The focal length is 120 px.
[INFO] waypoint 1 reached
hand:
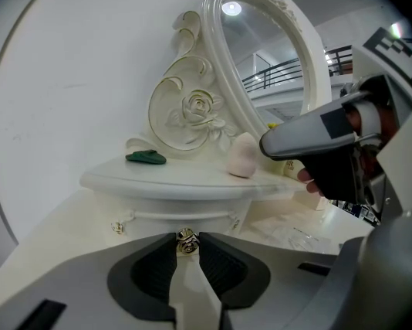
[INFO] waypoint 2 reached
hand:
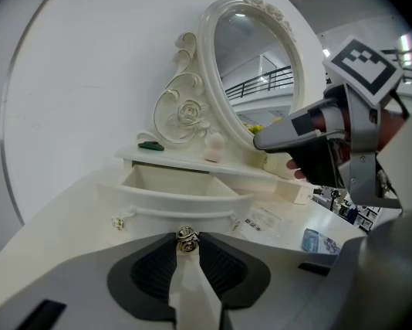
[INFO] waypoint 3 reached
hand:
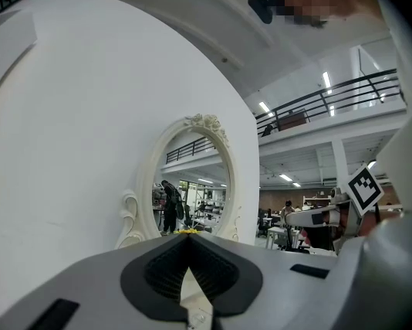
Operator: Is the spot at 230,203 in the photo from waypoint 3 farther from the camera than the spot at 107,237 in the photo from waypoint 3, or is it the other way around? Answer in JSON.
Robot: {"value": "spot at 230,203 in the photo from waypoint 3"}
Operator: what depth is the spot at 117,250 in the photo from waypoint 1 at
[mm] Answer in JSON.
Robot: {"value_mm": 54}
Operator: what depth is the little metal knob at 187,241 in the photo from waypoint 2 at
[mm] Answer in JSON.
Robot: {"value_mm": 94}
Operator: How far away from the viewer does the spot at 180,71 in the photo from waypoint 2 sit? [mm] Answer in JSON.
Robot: {"value_mm": 245}
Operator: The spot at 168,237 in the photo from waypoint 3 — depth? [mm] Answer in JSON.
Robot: {"value_mm": 89}
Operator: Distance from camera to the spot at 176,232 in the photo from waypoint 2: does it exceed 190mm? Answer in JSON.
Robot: {"value": false}
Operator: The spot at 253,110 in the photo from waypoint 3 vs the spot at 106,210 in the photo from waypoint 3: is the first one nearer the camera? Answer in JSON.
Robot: {"value": false}
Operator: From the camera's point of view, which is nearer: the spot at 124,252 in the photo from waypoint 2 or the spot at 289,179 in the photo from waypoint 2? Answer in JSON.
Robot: {"value": "spot at 124,252 in the photo from waypoint 2"}
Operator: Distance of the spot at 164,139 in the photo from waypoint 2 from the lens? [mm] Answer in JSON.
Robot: {"value_mm": 269}
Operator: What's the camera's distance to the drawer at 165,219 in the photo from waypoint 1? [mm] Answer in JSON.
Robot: {"value_mm": 94}
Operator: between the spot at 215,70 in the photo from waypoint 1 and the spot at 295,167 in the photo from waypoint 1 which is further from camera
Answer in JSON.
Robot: {"value": "spot at 295,167 in the photo from waypoint 1"}
